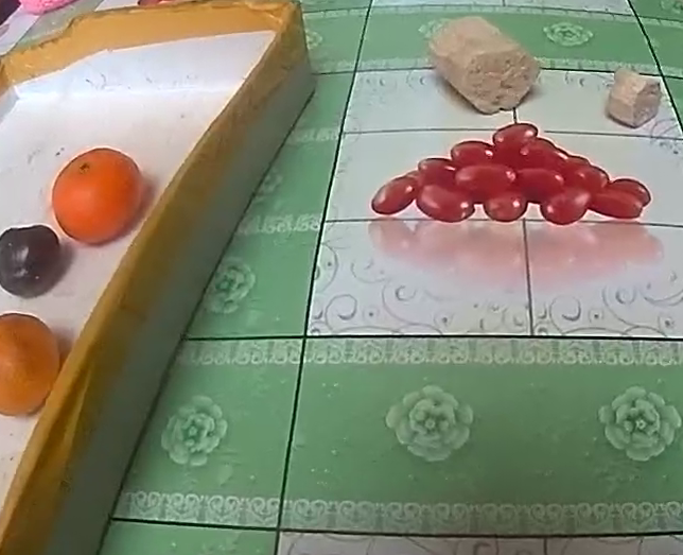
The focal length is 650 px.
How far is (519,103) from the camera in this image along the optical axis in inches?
9.94

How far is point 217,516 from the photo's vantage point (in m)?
0.163

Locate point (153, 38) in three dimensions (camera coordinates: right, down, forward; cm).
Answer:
(-8.9, -11.0, 27.8)

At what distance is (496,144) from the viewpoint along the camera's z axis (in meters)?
0.237

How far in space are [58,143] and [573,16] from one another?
255 mm

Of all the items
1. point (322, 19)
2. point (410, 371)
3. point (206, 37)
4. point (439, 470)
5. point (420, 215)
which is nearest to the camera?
point (439, 470)

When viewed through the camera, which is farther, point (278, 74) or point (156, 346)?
point (278, 74)

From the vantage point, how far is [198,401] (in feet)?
0.616

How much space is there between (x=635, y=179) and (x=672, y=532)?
12.9 centimetres

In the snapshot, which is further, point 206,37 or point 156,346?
point 206,37

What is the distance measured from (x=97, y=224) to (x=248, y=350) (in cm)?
7.9

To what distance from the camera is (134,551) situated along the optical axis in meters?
0.160

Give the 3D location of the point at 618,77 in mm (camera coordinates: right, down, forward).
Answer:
(102, -81, 228)

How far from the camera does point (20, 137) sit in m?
0.302

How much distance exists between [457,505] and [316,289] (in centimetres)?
8.3

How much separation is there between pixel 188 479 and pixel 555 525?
10.0 cm

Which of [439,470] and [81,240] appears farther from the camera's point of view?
[81,240]

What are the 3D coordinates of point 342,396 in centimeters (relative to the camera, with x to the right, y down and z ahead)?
(0.0, 3.3, 18.1)

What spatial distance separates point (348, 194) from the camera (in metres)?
0.231

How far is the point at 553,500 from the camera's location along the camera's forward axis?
150 millimetres

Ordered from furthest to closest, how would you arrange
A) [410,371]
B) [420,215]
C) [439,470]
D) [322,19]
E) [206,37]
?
1. [322,19]
2. [206,37]
3. [420,215]
4. [410,371]
5. [439,470]

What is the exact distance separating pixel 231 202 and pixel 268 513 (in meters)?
0.104

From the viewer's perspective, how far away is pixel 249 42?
26.5cm
